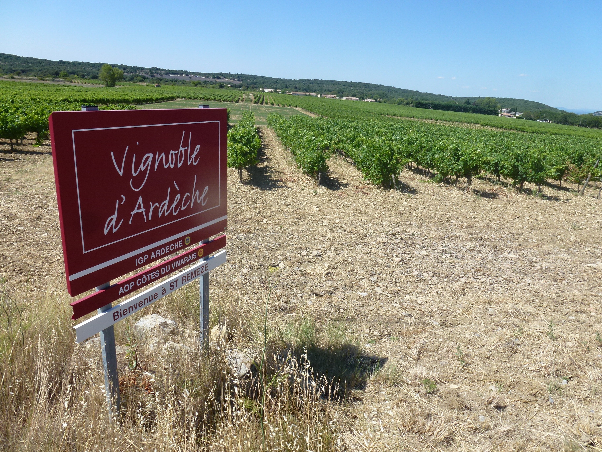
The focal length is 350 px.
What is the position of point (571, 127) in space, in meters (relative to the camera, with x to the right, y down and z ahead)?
(53.57, -19.46, 70.38)

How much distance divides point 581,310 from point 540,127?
7071 cm

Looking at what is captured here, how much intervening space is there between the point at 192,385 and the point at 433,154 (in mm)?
13654

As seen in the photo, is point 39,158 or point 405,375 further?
point 39,158

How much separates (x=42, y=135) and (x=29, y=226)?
405 inches

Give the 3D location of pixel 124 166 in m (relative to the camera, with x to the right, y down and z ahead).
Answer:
(-1.10, -0.37, 2.21)

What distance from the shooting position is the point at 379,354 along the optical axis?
3.77 m

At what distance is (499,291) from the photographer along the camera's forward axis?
5.44 meters

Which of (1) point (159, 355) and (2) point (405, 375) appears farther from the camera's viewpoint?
(2) point (405, 375)

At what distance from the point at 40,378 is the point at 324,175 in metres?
12.0

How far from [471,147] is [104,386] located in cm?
1468

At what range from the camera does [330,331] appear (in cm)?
386

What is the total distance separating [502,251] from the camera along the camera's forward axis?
23.7 feet

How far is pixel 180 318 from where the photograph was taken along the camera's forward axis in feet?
12.6

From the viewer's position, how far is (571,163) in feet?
54.6

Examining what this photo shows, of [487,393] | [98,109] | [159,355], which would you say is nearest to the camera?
[98,109]

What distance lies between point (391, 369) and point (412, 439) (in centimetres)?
82

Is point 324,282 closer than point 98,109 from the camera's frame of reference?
No

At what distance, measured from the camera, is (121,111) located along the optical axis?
2.17 m

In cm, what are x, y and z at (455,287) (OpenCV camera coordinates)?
(242, 95, 554)

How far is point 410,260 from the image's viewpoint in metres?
6.55

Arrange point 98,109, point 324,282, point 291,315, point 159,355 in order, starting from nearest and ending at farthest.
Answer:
1. point 98,109
2. point 159,355
3. point 291,315
4. point 324,282

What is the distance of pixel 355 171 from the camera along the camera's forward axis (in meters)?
15.2
